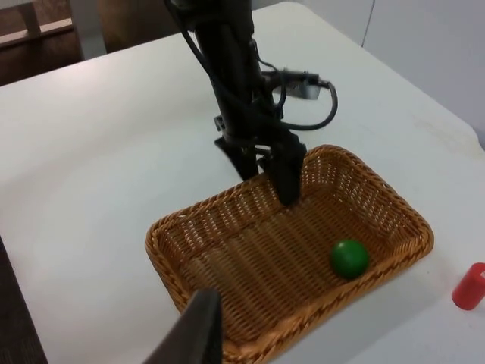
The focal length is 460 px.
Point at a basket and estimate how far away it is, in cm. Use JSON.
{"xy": [227, 228], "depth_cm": 57.7}
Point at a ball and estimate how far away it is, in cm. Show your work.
Pixel: (351, 257)
Endpoints: (333, 270), (364, 247)
Size in the image = sqrt((364 - 333)^2 + (270 - 247)^2) = 39 px
Physical size: about 4.5 cm
Depth = focal length * physical size / size in the image = 460 * 4.5 / 39 = 53.1 cm
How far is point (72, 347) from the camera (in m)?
0.492
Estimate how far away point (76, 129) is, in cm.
71.7
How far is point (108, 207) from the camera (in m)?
0.618
